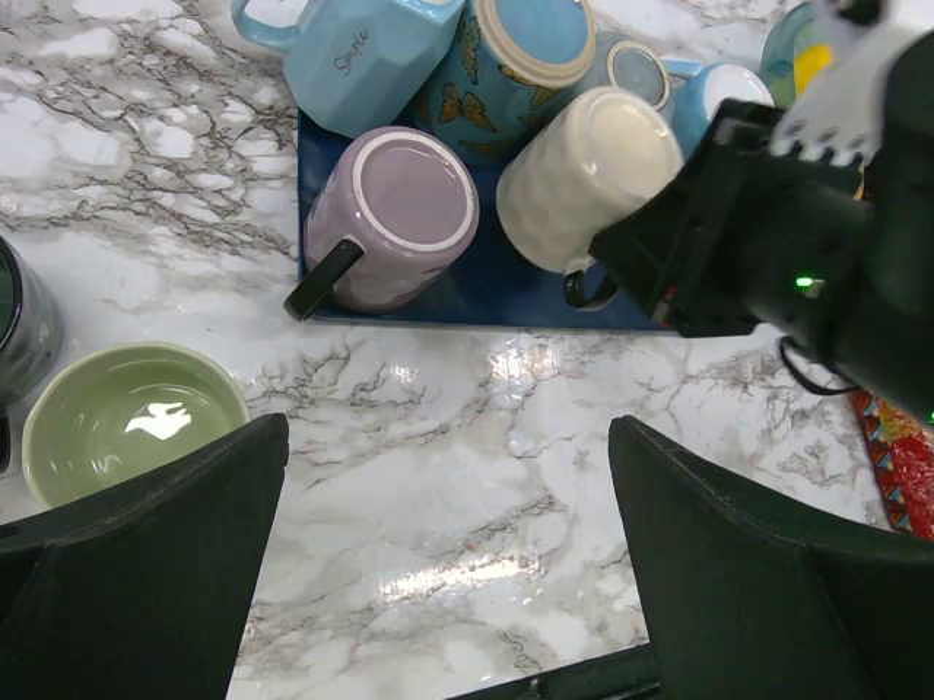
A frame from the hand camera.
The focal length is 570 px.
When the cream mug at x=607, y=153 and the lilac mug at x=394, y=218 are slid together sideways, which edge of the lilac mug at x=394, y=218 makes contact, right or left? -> right
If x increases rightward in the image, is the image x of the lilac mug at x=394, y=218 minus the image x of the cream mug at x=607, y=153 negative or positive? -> negative
